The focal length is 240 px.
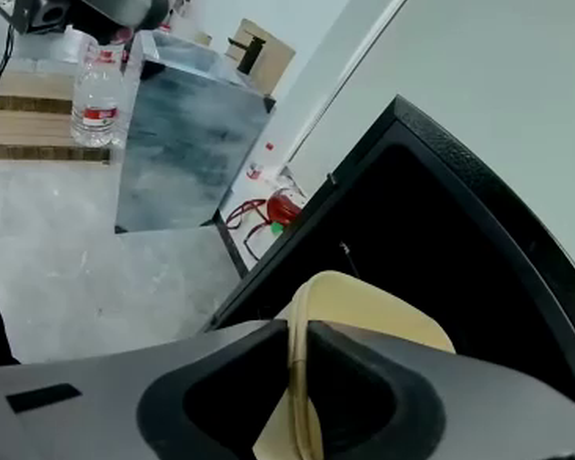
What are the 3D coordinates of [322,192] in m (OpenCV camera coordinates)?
(0.041, -0.044, 0.273)

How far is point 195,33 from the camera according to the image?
1357 mm

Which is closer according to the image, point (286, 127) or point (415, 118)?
point (415, 118)

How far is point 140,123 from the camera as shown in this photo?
2.220 feet

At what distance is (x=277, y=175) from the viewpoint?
1245mm

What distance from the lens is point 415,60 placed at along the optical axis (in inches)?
27.77

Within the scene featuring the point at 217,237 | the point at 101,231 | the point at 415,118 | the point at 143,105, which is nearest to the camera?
the point at 415,118

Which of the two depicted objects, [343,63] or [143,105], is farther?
[343,63]

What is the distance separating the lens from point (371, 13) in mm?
685

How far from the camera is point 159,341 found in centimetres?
88.0

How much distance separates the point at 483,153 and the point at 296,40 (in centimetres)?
84.8

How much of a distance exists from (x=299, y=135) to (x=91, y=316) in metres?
1.215

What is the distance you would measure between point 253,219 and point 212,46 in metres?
1.238

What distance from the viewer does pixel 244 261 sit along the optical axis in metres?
1.209

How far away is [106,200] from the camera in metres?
1.082

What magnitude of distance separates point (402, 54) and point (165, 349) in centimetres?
110.1

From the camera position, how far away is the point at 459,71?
2.004 feet

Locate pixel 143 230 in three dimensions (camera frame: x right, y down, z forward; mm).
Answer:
(-727, 10, 1105)

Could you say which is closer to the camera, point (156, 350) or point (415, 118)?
point (156, 350)

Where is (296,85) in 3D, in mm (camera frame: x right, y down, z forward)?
(32, -585, 858)

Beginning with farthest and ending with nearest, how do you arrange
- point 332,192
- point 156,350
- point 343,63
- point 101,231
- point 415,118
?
1. point 101,231
2. point 343,63
3. point 332,192
4. point 415,118
5. point 156,350

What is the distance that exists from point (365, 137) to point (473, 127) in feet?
2.376

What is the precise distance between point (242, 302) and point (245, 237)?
780 millimetres
